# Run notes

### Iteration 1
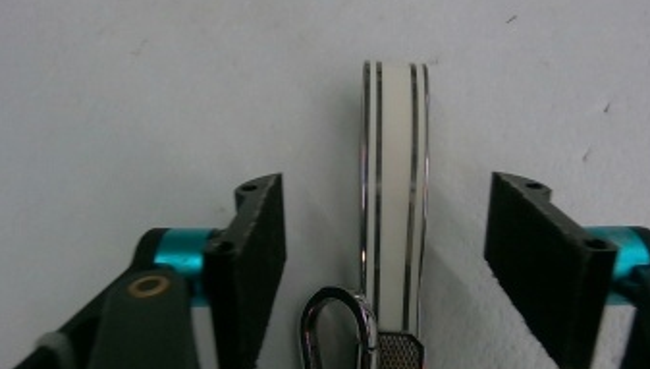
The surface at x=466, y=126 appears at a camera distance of 12.6 cm.
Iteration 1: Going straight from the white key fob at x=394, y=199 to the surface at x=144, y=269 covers 5.9 cm.
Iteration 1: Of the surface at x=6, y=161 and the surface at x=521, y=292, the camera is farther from the surface at x=6, y=161.

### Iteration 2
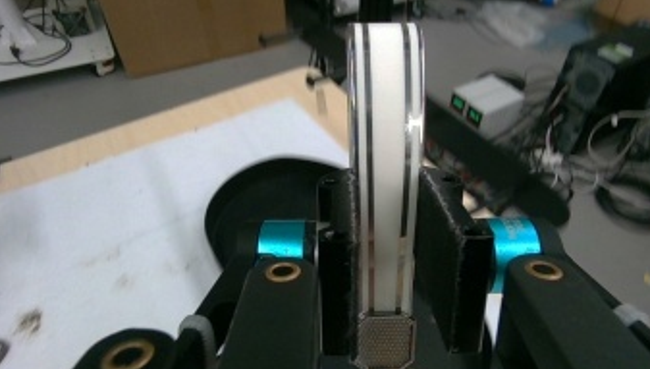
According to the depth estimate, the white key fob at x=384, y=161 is 9.2 cm from the camera.
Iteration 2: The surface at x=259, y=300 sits 6.2 cm from the camera.

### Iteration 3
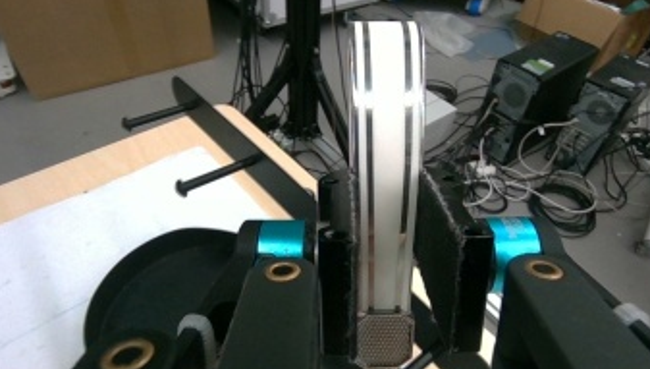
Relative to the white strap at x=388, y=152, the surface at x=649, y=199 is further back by 127.9 cm.
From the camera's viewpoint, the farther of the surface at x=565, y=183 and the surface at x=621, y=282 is the surface at x=565, y=183.
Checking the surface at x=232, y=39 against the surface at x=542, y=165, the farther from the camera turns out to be the surface at x=232, y=39.

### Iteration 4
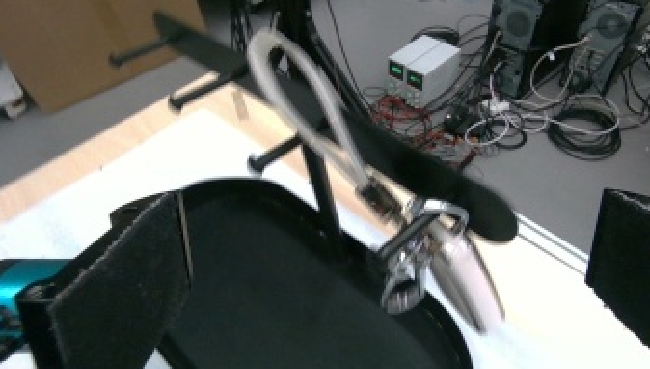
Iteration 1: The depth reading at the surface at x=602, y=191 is 11.8 cm.
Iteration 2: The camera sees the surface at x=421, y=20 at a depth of 225.1 cm.
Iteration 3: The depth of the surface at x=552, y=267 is 6.8 cm.
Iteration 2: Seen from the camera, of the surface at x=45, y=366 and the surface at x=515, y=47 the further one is the surface at x=515, y=47.
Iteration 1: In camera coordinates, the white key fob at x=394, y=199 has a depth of 10.4 cm.
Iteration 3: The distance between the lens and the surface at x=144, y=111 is 165.4 cm.
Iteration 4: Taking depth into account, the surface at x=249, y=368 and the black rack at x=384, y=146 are 21.2 cm apart.
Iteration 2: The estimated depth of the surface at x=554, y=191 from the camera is 17.8 cm.
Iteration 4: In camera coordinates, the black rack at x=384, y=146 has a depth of 16.1 cm.
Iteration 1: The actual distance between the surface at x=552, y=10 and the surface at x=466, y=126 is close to 5.6 cm.
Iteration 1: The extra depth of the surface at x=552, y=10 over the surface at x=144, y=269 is 6.9 cm.
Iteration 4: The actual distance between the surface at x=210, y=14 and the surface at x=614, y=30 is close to 174.9 cm.
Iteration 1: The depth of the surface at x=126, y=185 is 12.0 cm.
